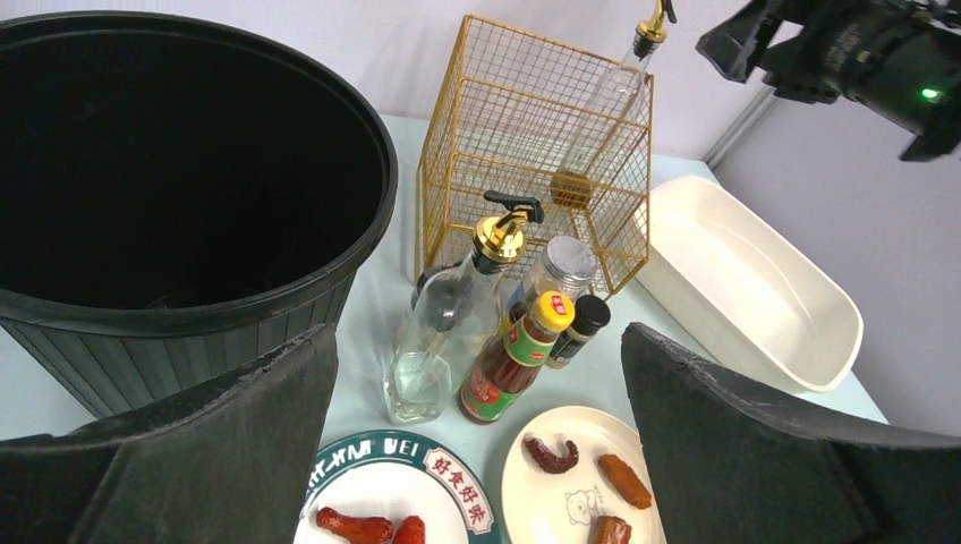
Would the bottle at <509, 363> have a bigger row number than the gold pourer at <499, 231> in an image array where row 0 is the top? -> Yes.
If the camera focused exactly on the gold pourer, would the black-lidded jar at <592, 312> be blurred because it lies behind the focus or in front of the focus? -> Behind the focus.
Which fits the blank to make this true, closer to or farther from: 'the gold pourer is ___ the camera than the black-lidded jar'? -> Closer to.
